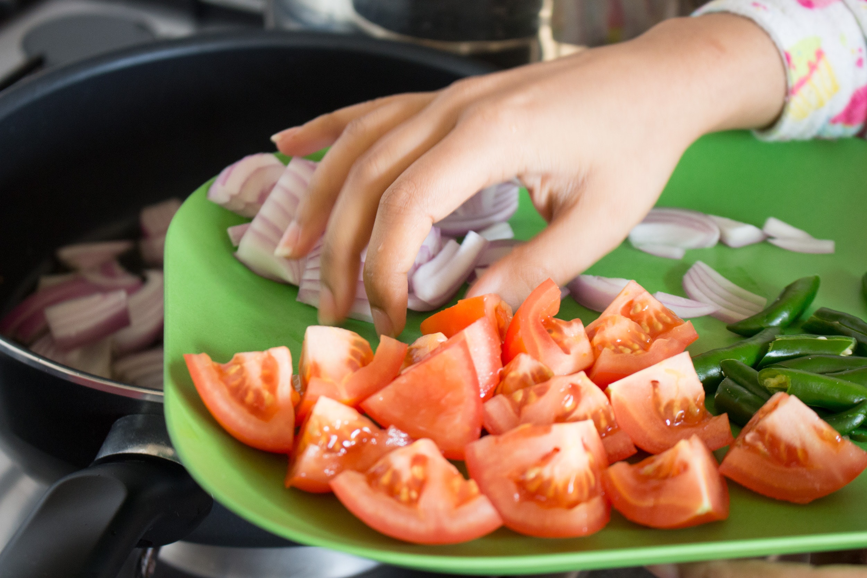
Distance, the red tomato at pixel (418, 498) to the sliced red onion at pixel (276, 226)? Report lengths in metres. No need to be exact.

about 0.15 m

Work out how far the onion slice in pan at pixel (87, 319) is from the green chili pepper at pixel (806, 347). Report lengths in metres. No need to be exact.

about 0.30 m

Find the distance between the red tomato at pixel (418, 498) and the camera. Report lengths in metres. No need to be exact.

about 0.26 m

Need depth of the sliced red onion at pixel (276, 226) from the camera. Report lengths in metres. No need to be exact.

about 0.37 m

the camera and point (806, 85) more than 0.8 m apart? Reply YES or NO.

NO

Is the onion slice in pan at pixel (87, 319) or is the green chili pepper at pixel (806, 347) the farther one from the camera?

the onion slice in pan

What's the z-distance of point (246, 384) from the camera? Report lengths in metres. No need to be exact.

about 0.29 m

